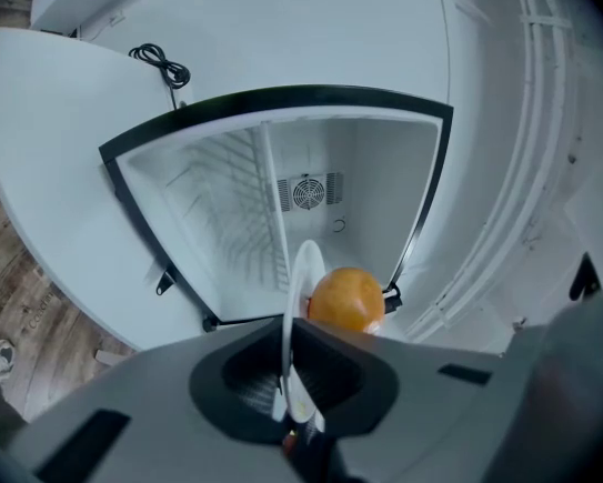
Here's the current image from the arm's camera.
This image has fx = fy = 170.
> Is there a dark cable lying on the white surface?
Yes, there is.
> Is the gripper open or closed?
It looks mostly closed, with a thin white object at its fingers.
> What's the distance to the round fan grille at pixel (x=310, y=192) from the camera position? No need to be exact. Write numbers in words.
Forty-two centimetres
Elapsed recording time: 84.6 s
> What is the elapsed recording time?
The elapsed recording time is 84.6 s.
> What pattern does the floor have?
The floor has a brown wood-grain pattern.
